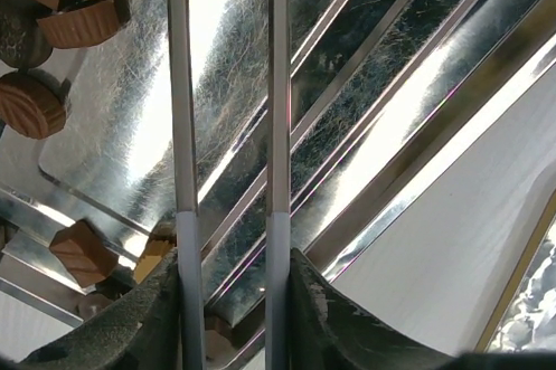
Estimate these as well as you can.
To move the steel tray at (441, 13) away from the middle of the image, do I slide it left or right? -> right
Moving the chocolate at (26, 103) the least distance sideways to touch a side border, which border, right or left, would it touch? -> left
If you faced the camera, which of your ears, left or right, would be nearer to the steel tray at (441, 13)? -> left
